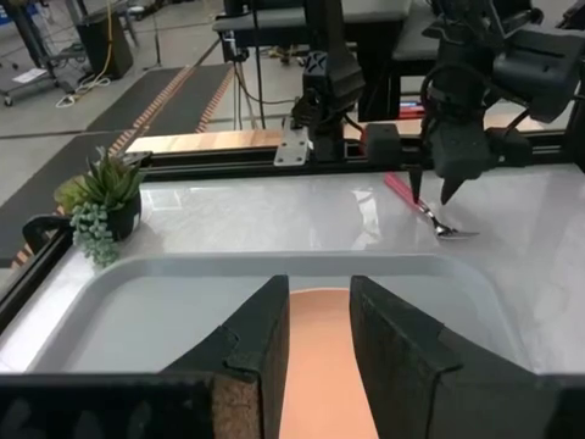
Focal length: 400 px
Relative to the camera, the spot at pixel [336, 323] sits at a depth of 432 mm.
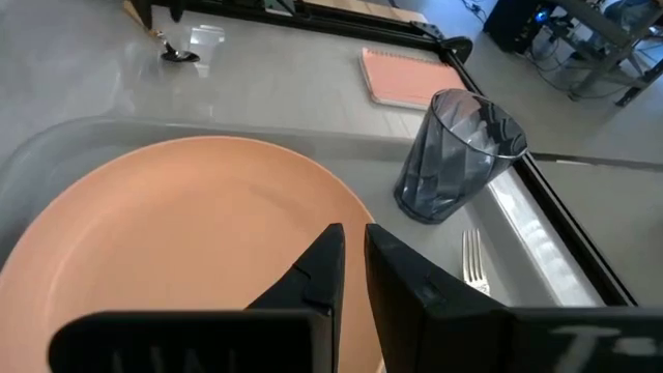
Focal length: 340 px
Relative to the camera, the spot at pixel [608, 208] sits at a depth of 1853 mm.
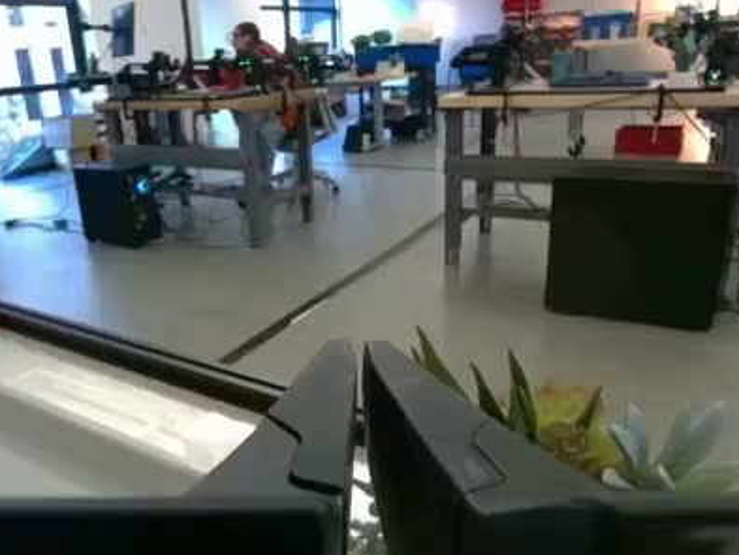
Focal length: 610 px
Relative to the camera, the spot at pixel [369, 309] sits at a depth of 2569 mm.
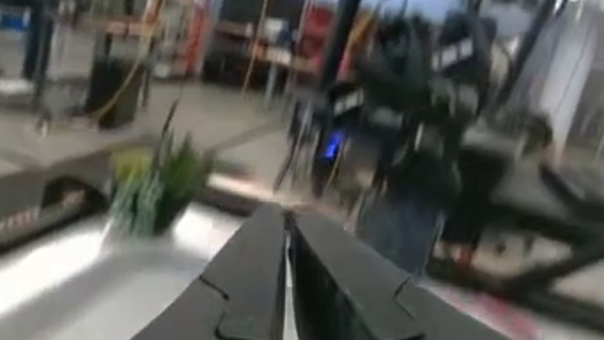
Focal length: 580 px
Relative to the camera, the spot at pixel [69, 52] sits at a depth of 5497 mm.
